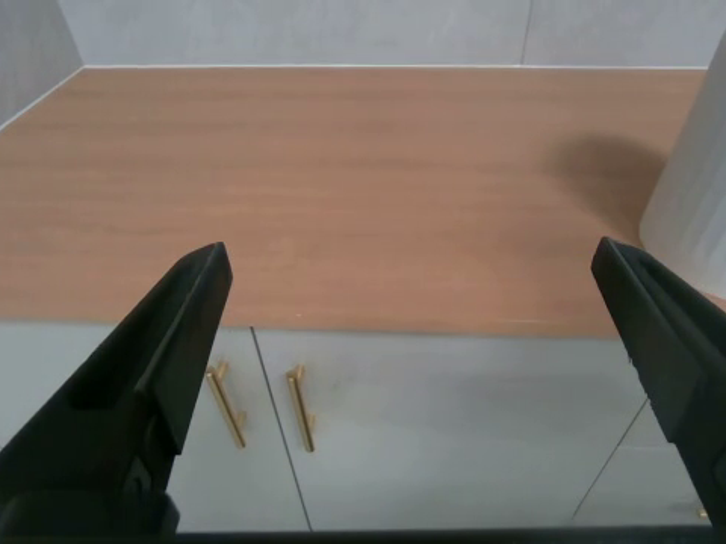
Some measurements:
foreground pick, the surface at (328, 431) vs the surface at (24, 257) - the surface at (24, 257)
the surface at (271, 89) depth estimate - 83.2 centimetres
the gold handles at (226, 408) depth estimate - 52.7 centimetres
closer to camera (the surface at (486, 222) vs the surface at (451, 148)) - the surface at (486, 222)
distance the surface at (259, 404) to the surface at (486, 222) - 32.3 centimetres
